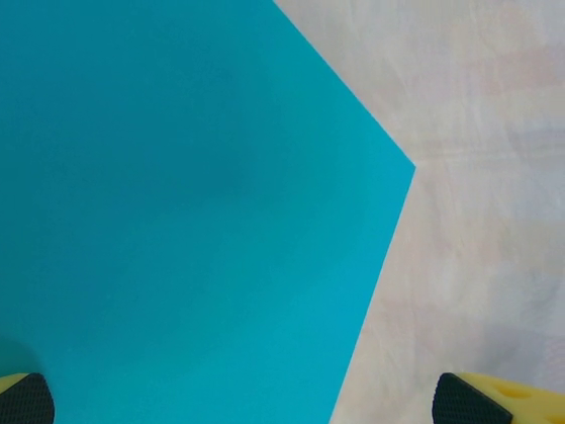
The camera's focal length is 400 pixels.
Along the direction of approach, how far does the teal paper @ column 162, row 196 lie ahead of the tips?
1.3 inches

which way to nudge the arm for the teal paper @ column 162, row 196, left or right
left

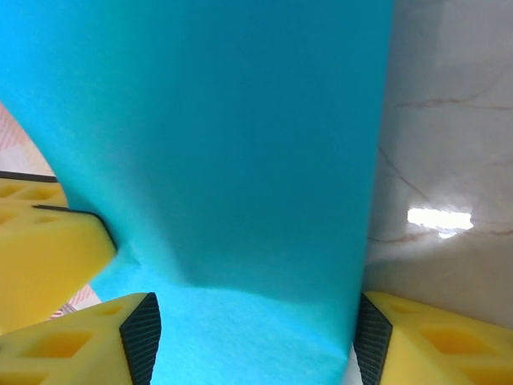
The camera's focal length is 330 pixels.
Along the direction of approach, how far does the teal paper @ column 203, row 114 lie ahead of the tips?
0.3 inches

which way to nudge the arm for the teal paper @ column 203, row 114, left or right
left

